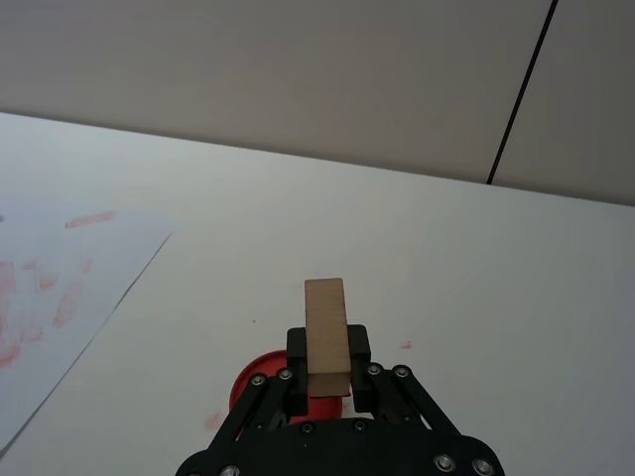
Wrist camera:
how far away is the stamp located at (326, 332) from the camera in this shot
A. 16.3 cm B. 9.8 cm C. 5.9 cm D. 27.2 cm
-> A.
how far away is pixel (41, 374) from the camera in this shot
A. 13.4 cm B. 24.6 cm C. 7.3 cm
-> B.
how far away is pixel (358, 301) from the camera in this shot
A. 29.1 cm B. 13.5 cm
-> A.
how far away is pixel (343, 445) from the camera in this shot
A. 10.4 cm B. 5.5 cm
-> A.
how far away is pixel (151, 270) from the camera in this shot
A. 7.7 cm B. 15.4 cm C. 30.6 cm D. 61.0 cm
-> C.
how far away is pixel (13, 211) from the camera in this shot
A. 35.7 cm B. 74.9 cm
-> A.
